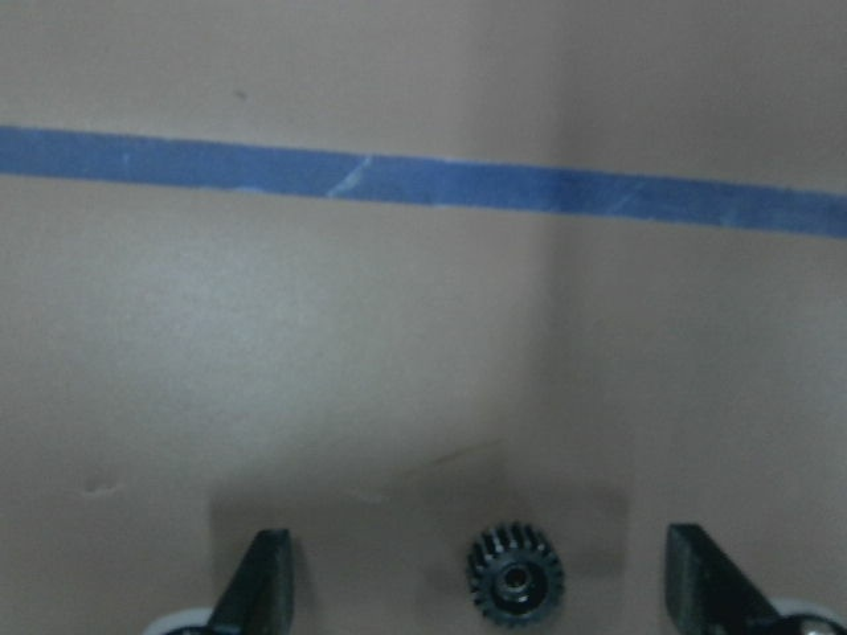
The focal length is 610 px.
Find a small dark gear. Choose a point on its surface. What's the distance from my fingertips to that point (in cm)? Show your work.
Where the fingertips would meet: at (474, 540), depth ≈ 16.0 cm
Small dark gear: at (516, 574), depth ≈ 14.6 cm
Forward = object depth − fingertip depth = 14.6 − 16.0 = -1.4 cm
Right of the fingertips ≈ 0.9 cm
Down from the fingertips ≈ 0.3 cm
Total distance = √(forward² + right² + down²) = √((-1.4)² + 0.9² + 0.3²) = 1.7 cm
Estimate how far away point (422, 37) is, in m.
0.13
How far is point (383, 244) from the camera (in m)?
0.14
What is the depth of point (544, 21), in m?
0.14
